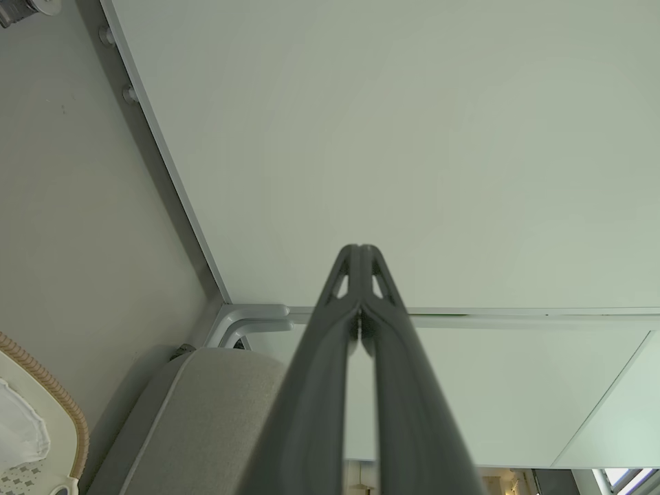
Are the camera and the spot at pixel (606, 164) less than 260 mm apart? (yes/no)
No
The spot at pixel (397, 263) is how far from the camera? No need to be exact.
About 749 mm
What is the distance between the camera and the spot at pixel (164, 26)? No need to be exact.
About 541 mm
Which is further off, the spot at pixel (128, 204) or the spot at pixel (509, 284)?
The spot at pixel (509, 284)
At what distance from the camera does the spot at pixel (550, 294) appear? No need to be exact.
About 734 mm
